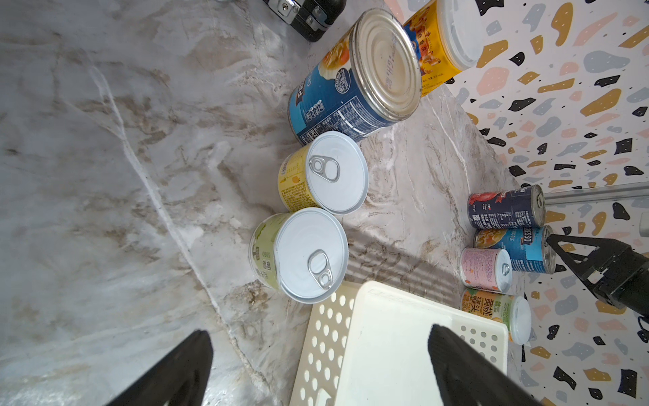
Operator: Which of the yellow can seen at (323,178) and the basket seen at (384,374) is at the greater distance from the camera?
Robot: the basket
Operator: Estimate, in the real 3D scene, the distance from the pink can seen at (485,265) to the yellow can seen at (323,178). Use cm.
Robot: 38.4 cm
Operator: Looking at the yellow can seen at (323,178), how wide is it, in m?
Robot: 0.090 m
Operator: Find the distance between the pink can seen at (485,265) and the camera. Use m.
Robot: 0.414 m
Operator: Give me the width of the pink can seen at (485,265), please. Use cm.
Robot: 9.5 cm
